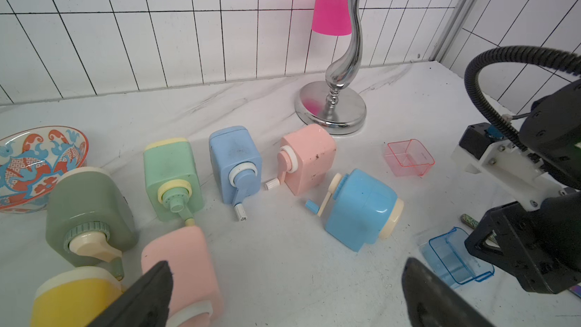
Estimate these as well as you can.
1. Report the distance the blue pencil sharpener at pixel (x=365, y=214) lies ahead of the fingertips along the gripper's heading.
12.8cm
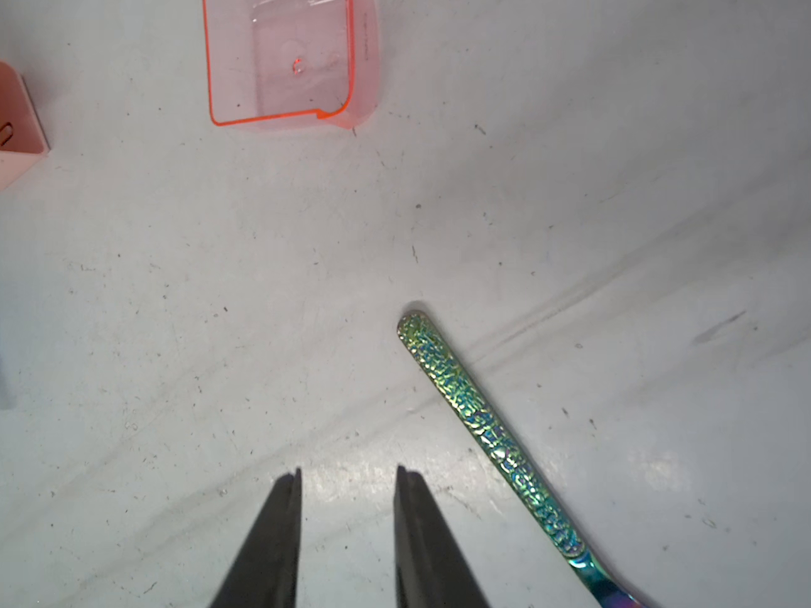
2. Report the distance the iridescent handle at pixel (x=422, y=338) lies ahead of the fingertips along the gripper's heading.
7.5cm
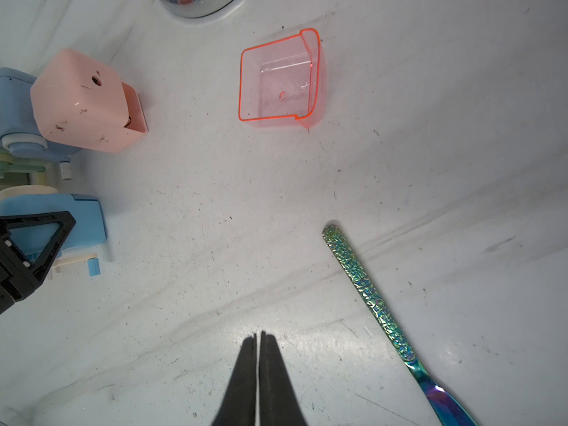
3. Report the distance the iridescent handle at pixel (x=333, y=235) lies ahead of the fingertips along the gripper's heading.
9.6cm
